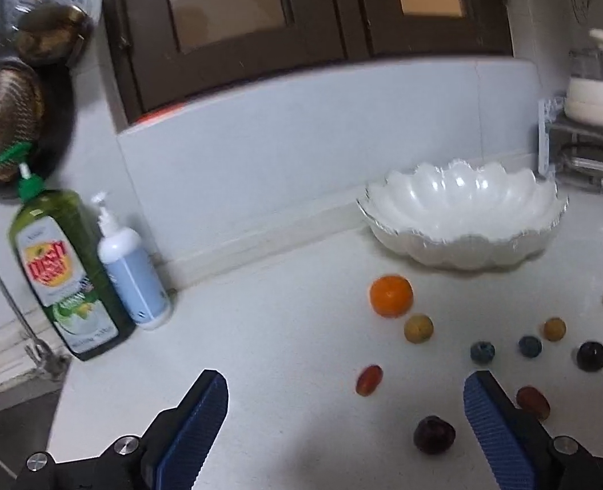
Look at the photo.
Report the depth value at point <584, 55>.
Roughly 39.1 cm
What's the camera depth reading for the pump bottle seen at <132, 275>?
Roughly 40.1 cm
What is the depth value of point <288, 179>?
Roughly 52.1 cm
